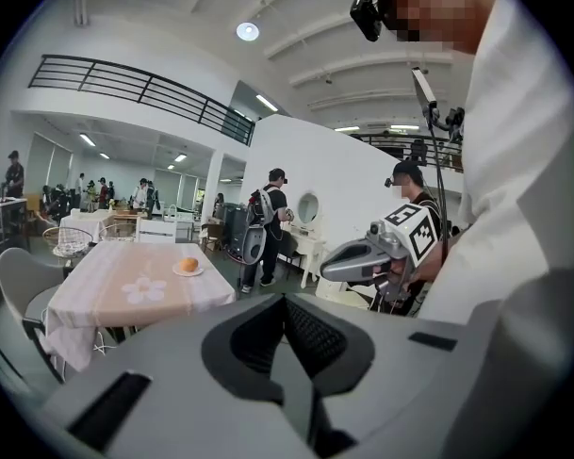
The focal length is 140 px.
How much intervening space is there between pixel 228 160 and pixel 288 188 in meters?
2.455

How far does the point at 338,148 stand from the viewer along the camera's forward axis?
7.609ft

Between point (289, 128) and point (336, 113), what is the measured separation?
3879 millimetres

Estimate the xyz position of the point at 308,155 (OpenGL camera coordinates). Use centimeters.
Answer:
(44.4, 149.0, -265.7)

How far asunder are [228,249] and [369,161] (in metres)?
3.095

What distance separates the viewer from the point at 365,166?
2.081 metres

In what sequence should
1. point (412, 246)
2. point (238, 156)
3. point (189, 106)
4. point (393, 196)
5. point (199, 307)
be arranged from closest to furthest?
point (412, 246) → point (199, 307) → point (393, 196) → point (189, 106) → point (238, 156)

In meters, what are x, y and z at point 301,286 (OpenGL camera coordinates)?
(0.221, -0.898, -2.126)

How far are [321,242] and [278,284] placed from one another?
0.953m

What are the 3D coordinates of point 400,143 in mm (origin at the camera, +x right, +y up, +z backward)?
(2997, 2234, -2805)

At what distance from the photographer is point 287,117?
2984 mm

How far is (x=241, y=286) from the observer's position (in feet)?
5.906

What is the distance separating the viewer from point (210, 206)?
10.722 ft

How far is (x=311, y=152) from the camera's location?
2626 mm

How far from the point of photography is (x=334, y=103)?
14.218ft

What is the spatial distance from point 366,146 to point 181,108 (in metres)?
3.921

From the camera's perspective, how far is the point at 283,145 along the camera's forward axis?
302.6 cm

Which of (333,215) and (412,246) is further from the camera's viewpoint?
(333,215)

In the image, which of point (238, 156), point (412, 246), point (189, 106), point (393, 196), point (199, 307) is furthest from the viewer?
point (238, 156)

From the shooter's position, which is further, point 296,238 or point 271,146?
point 271,146

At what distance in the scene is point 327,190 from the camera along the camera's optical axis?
2430 millimetres

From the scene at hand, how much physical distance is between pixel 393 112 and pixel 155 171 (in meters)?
10.197

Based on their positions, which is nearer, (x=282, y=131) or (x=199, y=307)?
(x=199, y=307)
